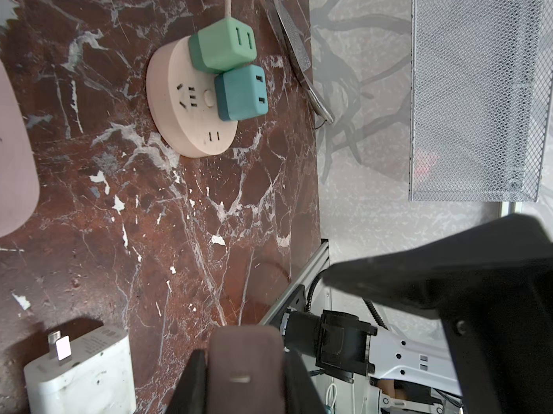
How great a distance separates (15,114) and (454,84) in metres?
0.64

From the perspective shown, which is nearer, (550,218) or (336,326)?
(336,326)

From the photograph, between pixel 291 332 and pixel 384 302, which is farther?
pixel 291 332

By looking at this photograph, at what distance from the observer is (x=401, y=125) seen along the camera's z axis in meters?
0.62

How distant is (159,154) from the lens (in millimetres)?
237

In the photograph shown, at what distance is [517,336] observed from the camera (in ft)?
0.40

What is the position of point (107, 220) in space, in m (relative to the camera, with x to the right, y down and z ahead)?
(-0.132, 0.010, 0.194)

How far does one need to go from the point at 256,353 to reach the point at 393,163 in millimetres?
633

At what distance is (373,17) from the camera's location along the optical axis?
1.965 ft

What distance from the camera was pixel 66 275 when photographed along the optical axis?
16.8cm

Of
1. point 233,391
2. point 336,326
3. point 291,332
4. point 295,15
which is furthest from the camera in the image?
point 295,15

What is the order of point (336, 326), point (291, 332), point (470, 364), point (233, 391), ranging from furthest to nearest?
point (291, 332)
point (336, 326)
point (470, 364)
point (233, 391)

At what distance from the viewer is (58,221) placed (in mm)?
164

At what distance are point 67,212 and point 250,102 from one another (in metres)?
0.17

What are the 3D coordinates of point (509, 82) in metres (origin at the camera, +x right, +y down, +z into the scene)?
(0.398, -0.201, 0.505)

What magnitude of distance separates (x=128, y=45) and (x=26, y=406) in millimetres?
249

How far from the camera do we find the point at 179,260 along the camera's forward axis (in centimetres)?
26.0

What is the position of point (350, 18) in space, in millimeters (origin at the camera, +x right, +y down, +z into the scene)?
(158, -389, 615)

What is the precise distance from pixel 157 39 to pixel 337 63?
1.670 ft

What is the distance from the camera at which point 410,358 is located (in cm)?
37.0

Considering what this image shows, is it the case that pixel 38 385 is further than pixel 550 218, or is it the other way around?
pixel 550 218

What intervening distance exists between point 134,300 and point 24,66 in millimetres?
170

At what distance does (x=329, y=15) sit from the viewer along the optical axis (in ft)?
2.07
